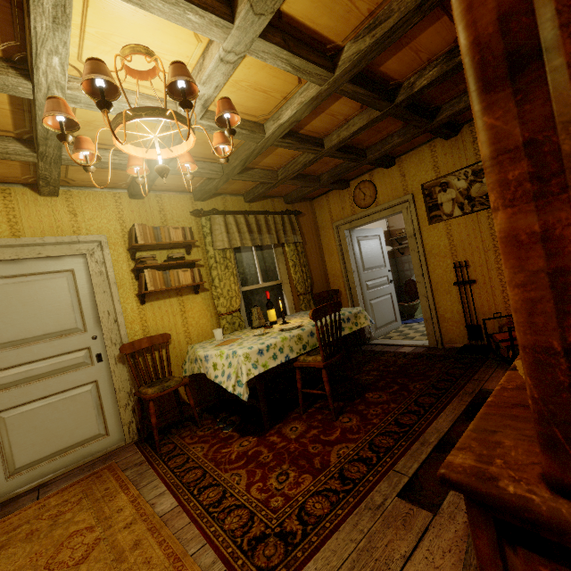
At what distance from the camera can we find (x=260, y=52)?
5.70 ft

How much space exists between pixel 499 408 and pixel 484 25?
2.83ft

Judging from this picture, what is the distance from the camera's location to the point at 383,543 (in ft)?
4.80

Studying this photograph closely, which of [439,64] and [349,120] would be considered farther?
[349,120]

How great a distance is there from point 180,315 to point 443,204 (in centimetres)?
384

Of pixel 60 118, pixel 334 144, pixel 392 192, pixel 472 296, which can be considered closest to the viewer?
pixel 60 118

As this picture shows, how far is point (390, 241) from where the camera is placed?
7324 millimetres

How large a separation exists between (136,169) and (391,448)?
282 centimetres

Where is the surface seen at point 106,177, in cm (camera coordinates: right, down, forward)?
(-196, -118, 313)

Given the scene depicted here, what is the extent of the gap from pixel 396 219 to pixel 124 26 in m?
6.72

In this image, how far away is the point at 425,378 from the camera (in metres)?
3.27

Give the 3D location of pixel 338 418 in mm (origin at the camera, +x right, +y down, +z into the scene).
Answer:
(515, 1295, 2771)

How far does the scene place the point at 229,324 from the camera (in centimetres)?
400

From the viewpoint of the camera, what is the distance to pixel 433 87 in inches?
97.1

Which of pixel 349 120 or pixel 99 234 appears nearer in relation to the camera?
pixel 349 120

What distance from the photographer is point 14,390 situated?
2.71m

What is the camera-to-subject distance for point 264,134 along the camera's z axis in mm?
2703

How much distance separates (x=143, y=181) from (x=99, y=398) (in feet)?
8.09

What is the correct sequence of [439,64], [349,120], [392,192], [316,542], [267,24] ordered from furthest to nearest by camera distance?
[392,192] → [349,120] → [439,64] → [267,24] → [316,542]

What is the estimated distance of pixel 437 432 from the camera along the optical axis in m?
2.27

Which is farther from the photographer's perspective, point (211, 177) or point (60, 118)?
point (211, 177)

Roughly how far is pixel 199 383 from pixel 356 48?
379 centimetres

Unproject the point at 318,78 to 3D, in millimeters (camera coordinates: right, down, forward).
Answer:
(236, -1501, 2066)
